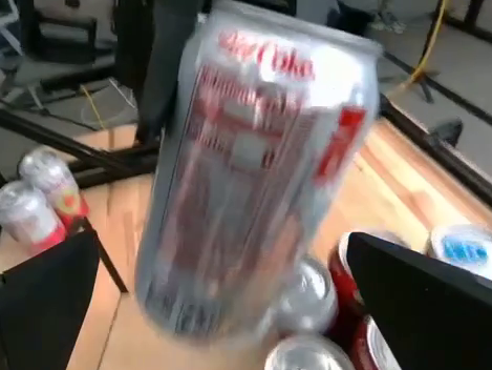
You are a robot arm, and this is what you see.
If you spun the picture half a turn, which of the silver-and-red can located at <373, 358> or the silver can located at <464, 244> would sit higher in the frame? the silver-and-red can
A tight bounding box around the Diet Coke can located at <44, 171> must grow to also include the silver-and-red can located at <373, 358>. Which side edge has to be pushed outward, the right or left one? right
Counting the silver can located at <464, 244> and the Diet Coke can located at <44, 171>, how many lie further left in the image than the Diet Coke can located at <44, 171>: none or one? none
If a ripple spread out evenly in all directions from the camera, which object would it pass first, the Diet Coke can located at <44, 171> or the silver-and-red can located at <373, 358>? the silver-and-red can
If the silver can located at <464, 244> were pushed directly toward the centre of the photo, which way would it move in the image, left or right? left
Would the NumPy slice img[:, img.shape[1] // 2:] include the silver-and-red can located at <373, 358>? yes
